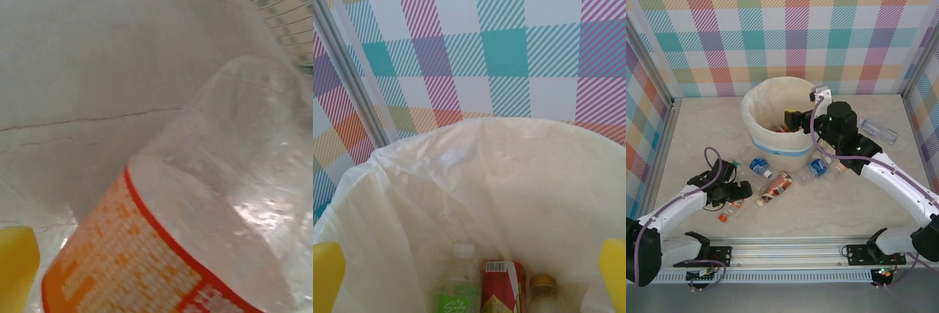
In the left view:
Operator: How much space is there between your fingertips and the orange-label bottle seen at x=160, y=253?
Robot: 2.5cm
